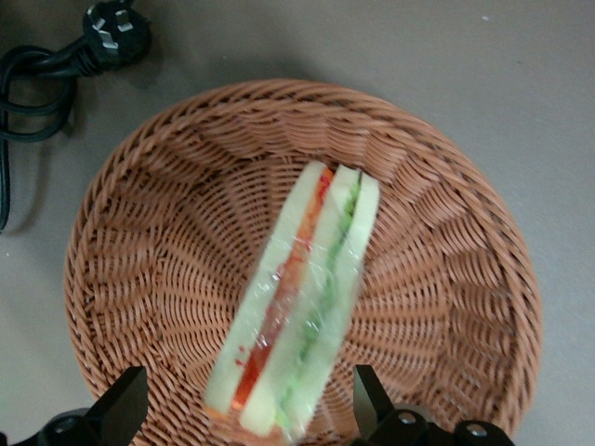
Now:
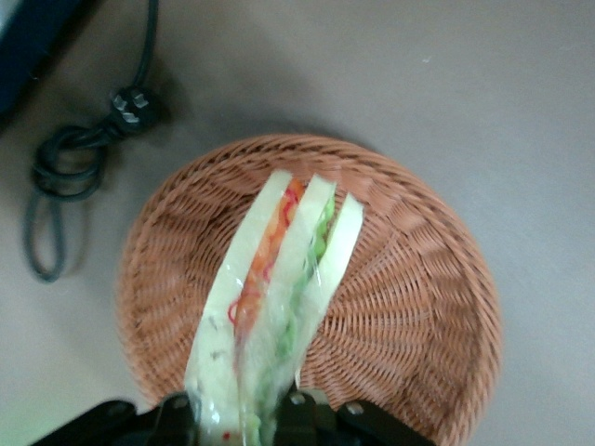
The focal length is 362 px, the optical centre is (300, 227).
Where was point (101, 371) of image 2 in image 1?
[45, 351]
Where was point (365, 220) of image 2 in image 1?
[384, 204]
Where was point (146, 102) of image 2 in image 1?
[130, 26]
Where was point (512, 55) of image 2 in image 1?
[593, 20]
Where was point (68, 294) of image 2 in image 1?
[12, 255]
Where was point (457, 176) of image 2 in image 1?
[500, 164]
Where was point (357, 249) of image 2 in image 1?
[370, 239]
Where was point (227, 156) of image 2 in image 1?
[225, 100]
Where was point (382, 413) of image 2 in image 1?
on the gripper
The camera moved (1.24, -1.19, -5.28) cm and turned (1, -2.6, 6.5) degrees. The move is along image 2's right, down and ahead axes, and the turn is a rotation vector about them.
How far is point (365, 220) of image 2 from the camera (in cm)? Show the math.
Match in image 1: (384, 204)
Lens distortion: small
With the camera's turn undone = (384, 204) rotated by (-1, 2.6, -6.5) degrees = (399, 200)
Shift in x = 399 - 365 = 34 px
Pixels from centre = 399 - 300 = 99 px
Depth = (focal length * move right - pixels from centre * move ahead) / shift = (362 * 1.24 - 99 * (-5.28)) / 34 = (448.88 - (-522.72)) / 34 = 971.6 / 34 = 28.6 cm
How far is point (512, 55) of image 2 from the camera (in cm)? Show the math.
Match in image 1: (593, 20)
Lens distortion: small
With the camera's turn undone = (593, 20) rotated by (-1, 2.6, -6.5) degrees = (592, -13)
Shift in x = 592 - 512 = 80 px
Pixels from centre = 592 - 300 = 292 px
Depth = (focal length * move right - pixels from centre * move ahead) / shift = (362 * 1.24 - 292 * (-5.28)) / 80 = (448.88 - (-1541.76)) / 80 = 1990.64 / 80 = 24.9 cm
